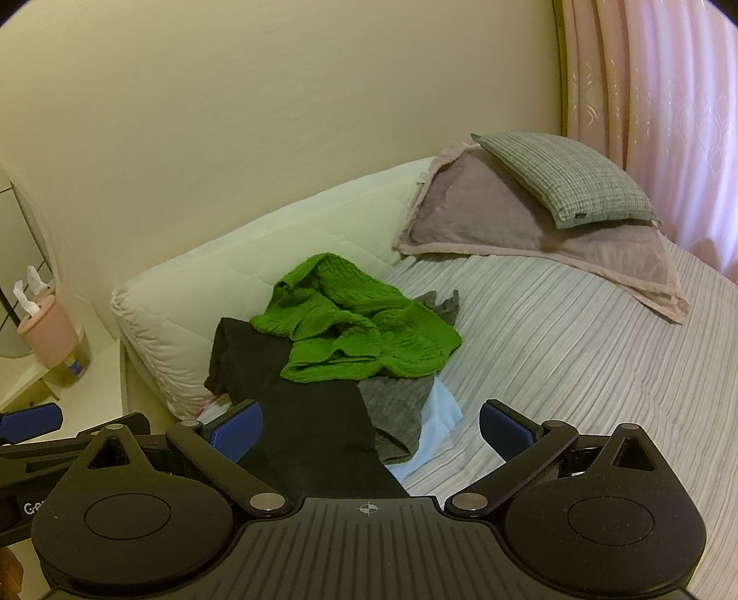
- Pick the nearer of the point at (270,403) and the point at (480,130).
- When the point at (270,403) and the point at (480,130) are compared by distance to the camera, the closer is the point at (270,403).
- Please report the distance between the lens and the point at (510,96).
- The point at (510,96) has a depth from the camera of 45.7 inches.
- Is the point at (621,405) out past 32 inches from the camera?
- No.
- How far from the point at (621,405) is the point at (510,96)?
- The Euclidean distance from the point at (510,96) to the point at (621,405) measures 52.7 inches.
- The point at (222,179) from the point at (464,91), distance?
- Straight-line distance, the point at (222,179) to the point at (464,91): 35.9 inches.
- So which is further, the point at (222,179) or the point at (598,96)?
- In terms of distance to the camera, between the point at (222,179) and the point at (598,96) the larger belongs to the point at (598,96).
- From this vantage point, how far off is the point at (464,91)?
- The point at (464,91) is at a depth of 40.6 inches.
